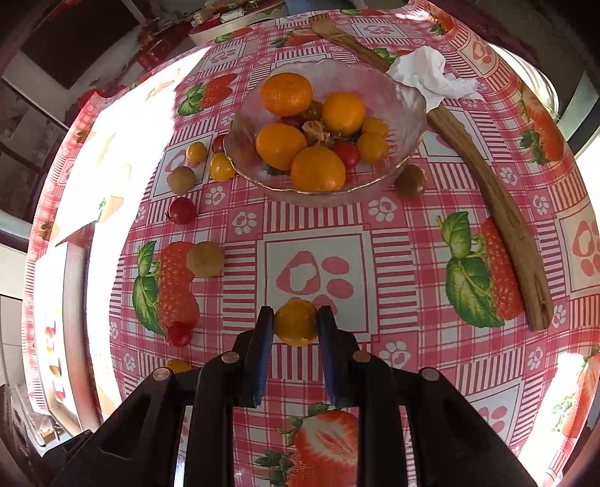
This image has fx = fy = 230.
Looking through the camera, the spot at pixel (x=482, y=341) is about 11 cm away.
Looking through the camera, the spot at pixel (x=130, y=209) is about 21 cm away.
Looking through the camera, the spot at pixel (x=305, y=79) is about 13 cm away.
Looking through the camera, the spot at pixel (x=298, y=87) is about 13 cm away.
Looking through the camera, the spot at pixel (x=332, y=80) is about 14 cm away.
